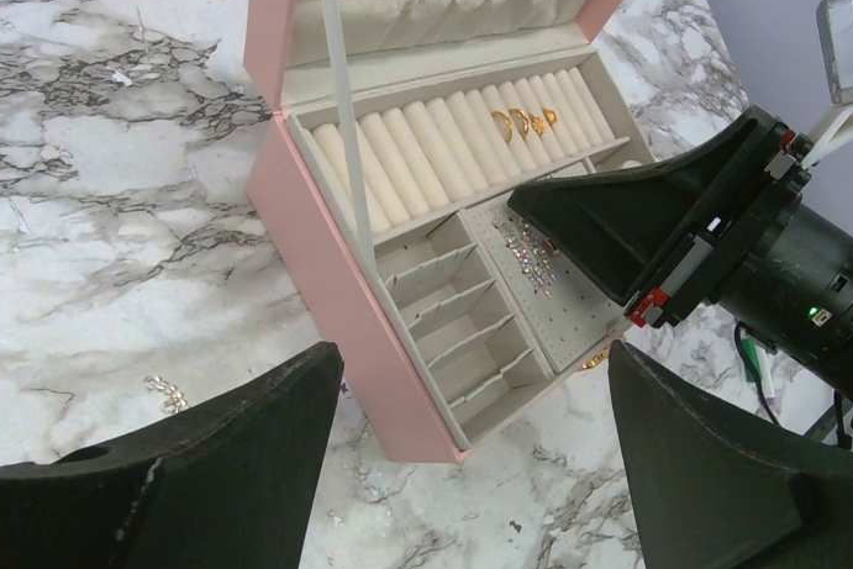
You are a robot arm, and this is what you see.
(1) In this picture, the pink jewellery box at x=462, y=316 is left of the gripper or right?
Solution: left
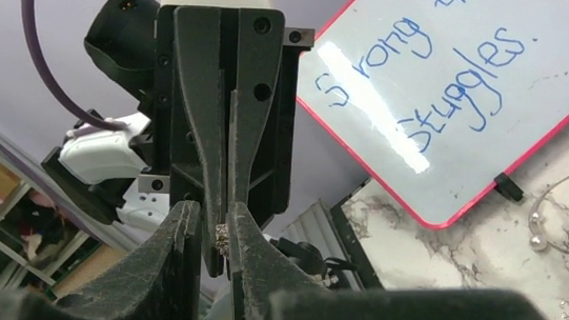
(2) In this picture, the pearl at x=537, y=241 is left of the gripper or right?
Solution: right
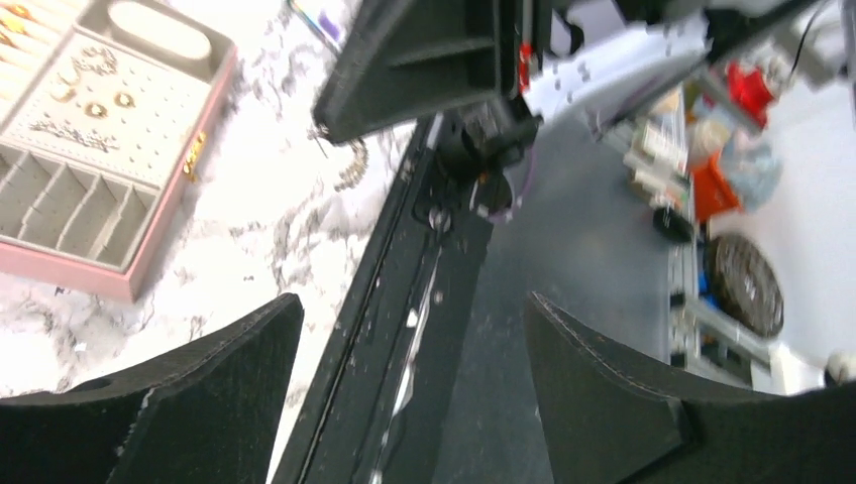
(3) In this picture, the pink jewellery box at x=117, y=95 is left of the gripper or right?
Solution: left
